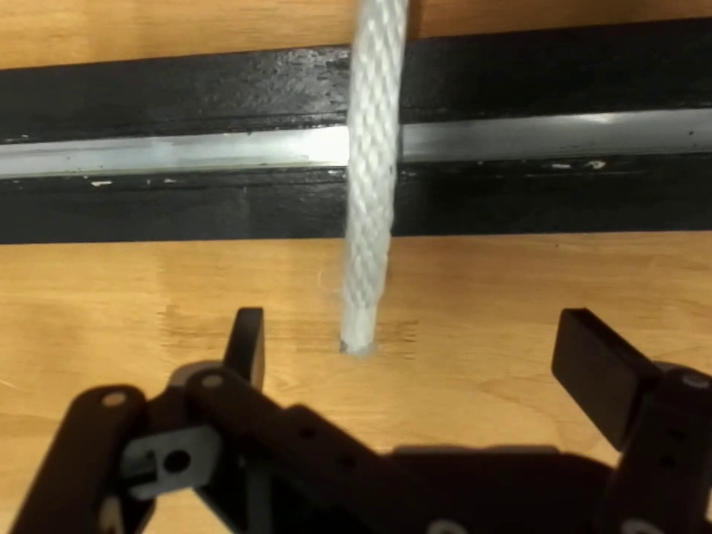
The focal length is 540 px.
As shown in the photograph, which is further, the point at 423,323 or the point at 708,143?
the point at 423,323

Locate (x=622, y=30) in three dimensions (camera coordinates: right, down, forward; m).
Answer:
(0.082, -0.074, 0.177)

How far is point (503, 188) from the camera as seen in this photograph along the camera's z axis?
194 millimetres

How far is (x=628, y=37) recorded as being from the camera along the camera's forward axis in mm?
177

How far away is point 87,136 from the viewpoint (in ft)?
0.65

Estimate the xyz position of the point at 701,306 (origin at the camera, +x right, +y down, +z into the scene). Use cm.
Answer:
(15.5, 1.8, 25.9)

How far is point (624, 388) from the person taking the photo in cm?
13.3

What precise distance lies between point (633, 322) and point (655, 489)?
0.20 metres

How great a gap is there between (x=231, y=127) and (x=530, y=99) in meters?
0.10

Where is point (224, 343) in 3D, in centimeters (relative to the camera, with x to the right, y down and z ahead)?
(-7.0, 4.1, 28.5)

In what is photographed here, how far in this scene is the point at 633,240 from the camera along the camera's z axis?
0.25 m

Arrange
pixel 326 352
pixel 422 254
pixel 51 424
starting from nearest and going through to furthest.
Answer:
pixel 422 254 < pixel 326 352 < pixel 51 424

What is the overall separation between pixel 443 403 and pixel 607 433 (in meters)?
0.15

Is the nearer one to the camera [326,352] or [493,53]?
[493,53]

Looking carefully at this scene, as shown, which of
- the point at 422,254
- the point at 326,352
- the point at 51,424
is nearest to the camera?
the point at 422,254

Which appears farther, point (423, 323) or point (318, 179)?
point (423, 323)

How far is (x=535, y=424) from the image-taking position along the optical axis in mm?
285

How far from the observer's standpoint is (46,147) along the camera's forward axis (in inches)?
7.89

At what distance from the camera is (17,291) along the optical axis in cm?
28.5

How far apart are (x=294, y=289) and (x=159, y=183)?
0.306 feet

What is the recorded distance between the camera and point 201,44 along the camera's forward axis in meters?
0.24

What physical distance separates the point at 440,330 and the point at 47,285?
21.0 centimetres

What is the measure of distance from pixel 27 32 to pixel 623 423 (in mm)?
281
